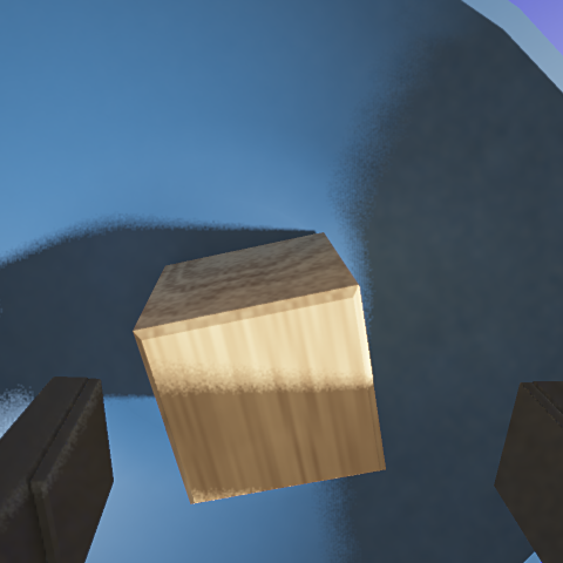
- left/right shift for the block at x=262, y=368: left 8 millimeters
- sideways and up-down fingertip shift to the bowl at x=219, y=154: left 16 millimeters, up 44 millimeters
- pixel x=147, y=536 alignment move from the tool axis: left 37 millimeters, down 52 millimeters
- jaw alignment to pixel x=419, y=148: right 22 millimeters, up 46 millimeters
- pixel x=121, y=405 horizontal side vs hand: left
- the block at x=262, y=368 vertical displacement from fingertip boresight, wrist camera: up 14 millimeters
